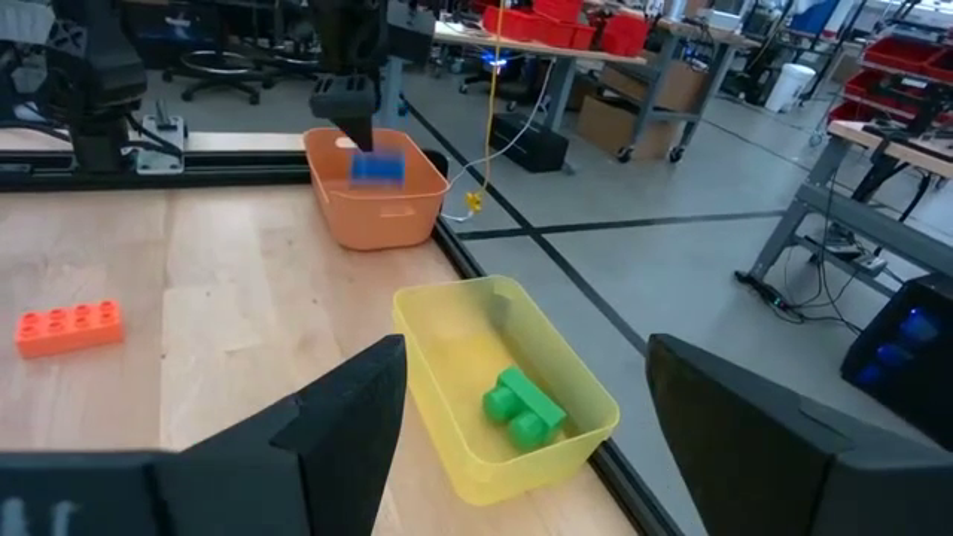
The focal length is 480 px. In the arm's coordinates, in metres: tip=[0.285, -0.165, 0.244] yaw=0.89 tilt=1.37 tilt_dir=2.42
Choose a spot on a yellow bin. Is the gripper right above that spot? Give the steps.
Yellow bin: at (448, 328)
Where the gripper would land: below the image
Offset right in the image ~ 0.002 m
Offset up in the image ~ 0.283 m
Image right, in the arm's axes = (cos(yaw), sin(yaw)) = (cos(0.89), sin(0.89)) = (0.629, 0.777)
Image up, in the arm's axes = (-sin(yaw), cos(yaw)) = (-0.777, 0.629)
Move = offset right * image right + offset up * image up = 0.002 * (0.629, 0.777) + 0.283 * (-0.777, 0.629) = (-0.219, 0.180) m
New position = tip + move = (0.285, -0.165) + (-0.219, 0.180) = (0.066, 0.015) m
Distance to move = sqrt((-0.219)**2 + 0.180**2) = 0.283 m
Lined up (within 0.02 m)? 0.283 >= 0.02, so no
